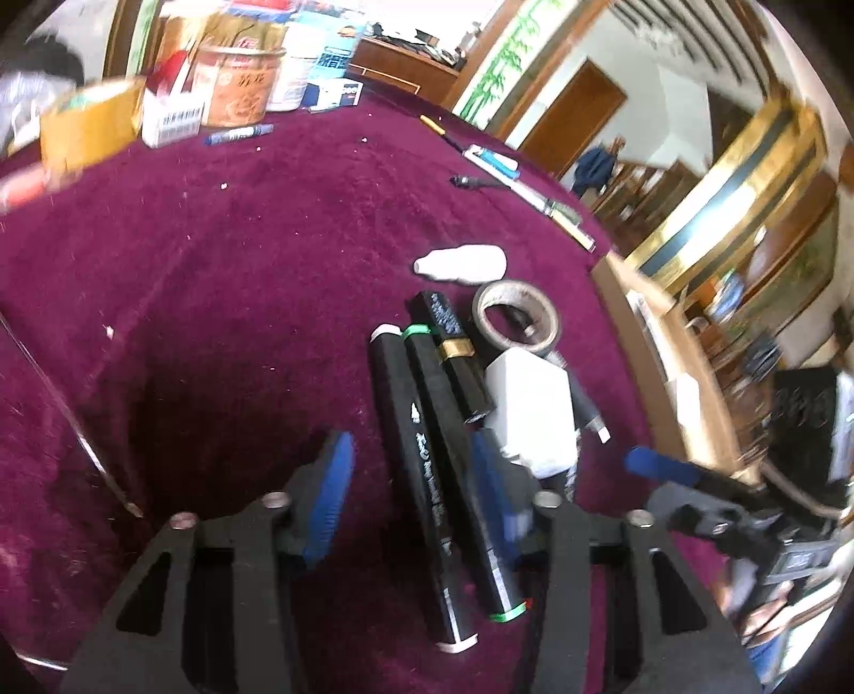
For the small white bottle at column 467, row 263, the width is 2.5 centimetres.
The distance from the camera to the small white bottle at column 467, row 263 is 21.1 centimetres.
